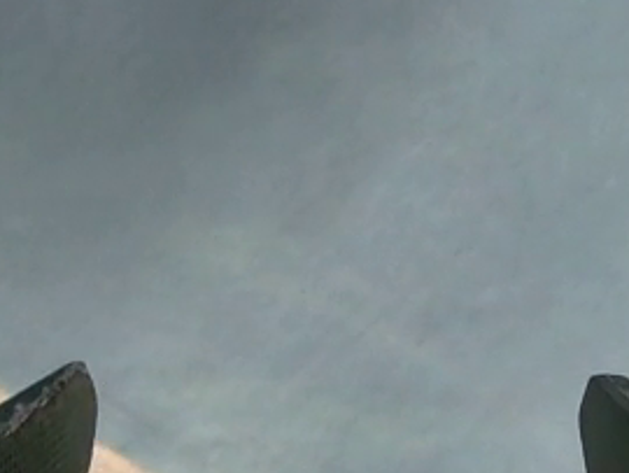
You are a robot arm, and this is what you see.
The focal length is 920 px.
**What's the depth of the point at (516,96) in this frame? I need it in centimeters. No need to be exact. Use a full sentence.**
The camera is separated from the point at (516,96) by 24cm.

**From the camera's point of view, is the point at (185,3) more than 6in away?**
yes

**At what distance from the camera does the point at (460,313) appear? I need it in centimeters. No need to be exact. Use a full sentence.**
From where the picture was taken, the point at (460,313) is about 25cm away.

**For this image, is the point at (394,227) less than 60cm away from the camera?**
yes

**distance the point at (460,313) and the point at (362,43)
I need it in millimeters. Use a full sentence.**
A straight line from the point at (460,313) to the point at (362,43) would be 83mm long.

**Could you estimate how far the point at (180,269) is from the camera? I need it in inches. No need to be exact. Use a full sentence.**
The distance from the camera to the point at (180,269) is 9in.

